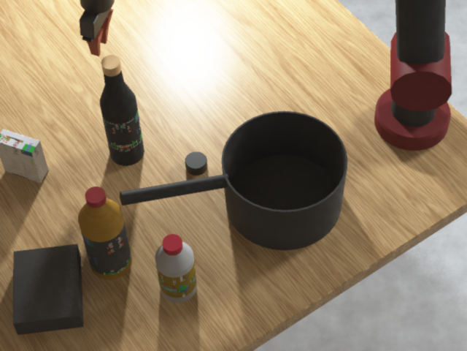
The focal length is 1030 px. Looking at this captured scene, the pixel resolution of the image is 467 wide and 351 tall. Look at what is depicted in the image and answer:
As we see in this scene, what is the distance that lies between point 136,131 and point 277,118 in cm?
23.8

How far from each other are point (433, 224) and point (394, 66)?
0.266m

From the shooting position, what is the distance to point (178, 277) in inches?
61.21

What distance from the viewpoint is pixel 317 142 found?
1.719 metres

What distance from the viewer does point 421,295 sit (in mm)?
2651

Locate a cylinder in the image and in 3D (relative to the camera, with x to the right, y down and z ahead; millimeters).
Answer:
(195,163), at (-64, -20, 1751)

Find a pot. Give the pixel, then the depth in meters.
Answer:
[273,178], 1.747 meters

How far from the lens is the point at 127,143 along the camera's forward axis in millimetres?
1729

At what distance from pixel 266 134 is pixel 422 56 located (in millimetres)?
290

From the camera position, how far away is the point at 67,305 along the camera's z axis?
1.576 meters

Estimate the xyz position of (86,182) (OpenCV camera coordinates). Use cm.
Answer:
(-25.1, 1.2, 175.9)

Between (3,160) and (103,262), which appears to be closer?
(103,262)

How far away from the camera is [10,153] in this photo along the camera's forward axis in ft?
5.640

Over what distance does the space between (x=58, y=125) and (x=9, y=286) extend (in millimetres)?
331

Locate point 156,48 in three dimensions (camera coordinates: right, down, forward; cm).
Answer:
(-14.5, -23.8, 193.9)

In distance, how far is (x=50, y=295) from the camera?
1.588 meters

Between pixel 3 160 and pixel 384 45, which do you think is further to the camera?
pixel 384 45

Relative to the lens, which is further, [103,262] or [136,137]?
[136,137]

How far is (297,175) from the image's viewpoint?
1.749 m
